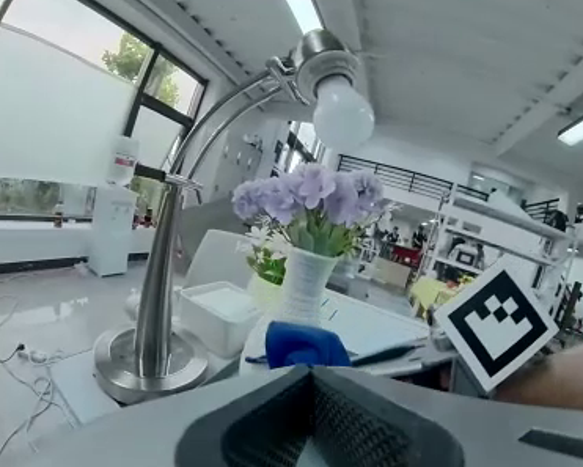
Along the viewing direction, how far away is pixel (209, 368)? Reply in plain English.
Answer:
The camera sees pixel (209, 368) at a depth of 0.30 m.
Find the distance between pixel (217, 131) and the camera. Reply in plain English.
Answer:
The camera depth at pixel (217, 131) is 0.25 m.
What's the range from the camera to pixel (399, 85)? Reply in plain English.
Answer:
The image puts pixel (399, 85) at a depth of 2.43 m.
